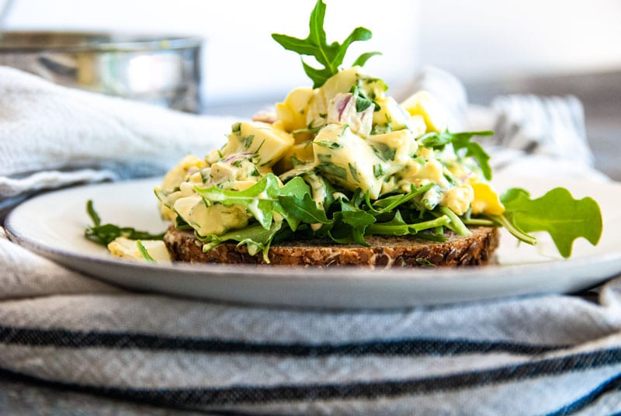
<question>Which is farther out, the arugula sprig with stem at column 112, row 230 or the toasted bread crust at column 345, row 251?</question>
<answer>arugula sprig with stem</answer>
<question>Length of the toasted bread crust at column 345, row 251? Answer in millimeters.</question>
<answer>105</answer>
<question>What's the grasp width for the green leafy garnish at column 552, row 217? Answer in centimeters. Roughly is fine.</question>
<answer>2</answer>
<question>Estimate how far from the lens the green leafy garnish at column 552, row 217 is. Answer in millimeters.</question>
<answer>421</answer>
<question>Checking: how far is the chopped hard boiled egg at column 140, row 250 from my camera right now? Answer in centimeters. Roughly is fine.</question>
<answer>39</answer>
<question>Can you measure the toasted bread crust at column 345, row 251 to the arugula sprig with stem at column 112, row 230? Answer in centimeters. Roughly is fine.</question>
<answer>10</answer>
